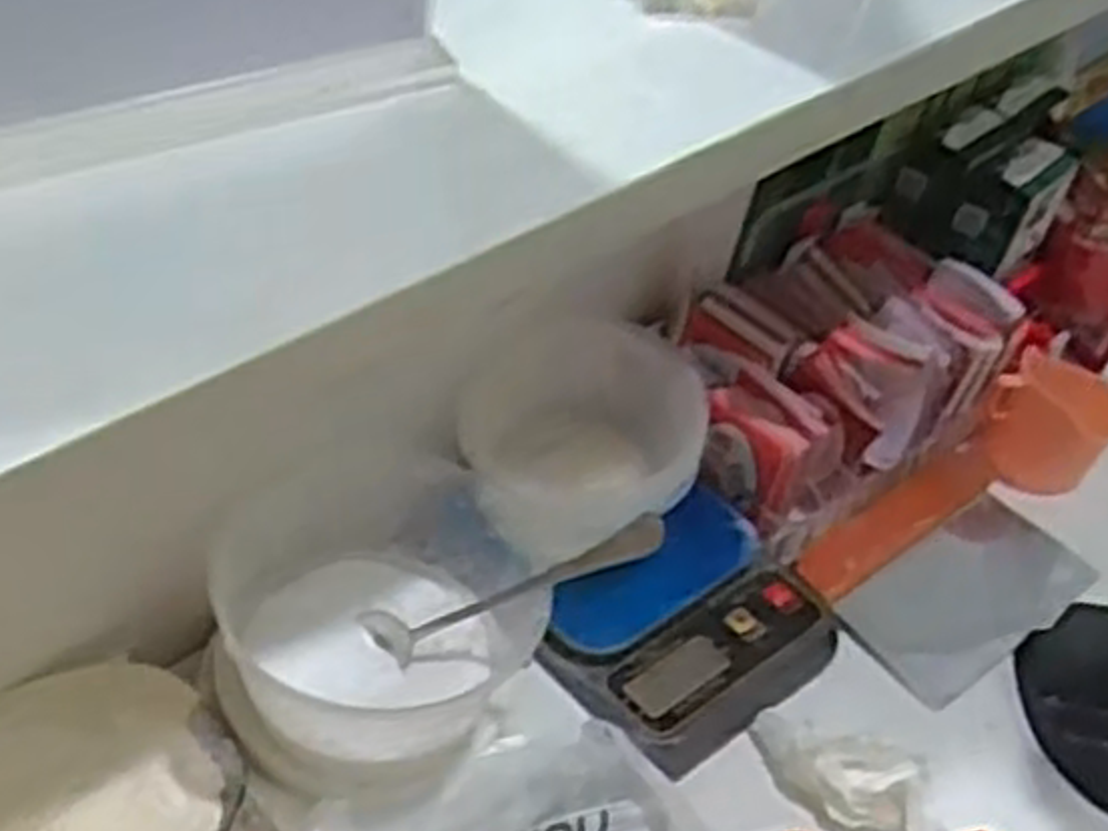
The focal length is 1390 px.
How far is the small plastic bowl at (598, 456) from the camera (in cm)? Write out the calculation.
Edges: (473, 486), (699, 374)
Real size parallel to the image plane ≈ 12.2 cm
Apparent size = √((699 − 473)² + (486 − 374)²) = 252 px
Distance from the camera = focal length × real size ÷ apparent size = 1390 × 12.2 ÷ 252 = 67.3 cm
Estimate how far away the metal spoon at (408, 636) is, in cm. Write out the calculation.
Edges: (373, 641), (663, 543)
Real size parallel to the image plane ≈ 13.2 cm
Apparent size = √((663 − 373)² + (641 − 543)²) = 306 px
Distance from the camera = focal length × real size ÷ apparent size = 1390 × 13.2 ÷ 306 = 60.0 cm
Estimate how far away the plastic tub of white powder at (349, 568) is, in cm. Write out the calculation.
Edges: (373, 449), (373, 801)
Real size parallel to the image plane ≈ 16.0 cm
Apparent size = 801 − 449 = 352 px
Distance from the camera = focal length × real size ÷ apparent size = 1390 × 16.0 ÷ 352 = 63.2 cm
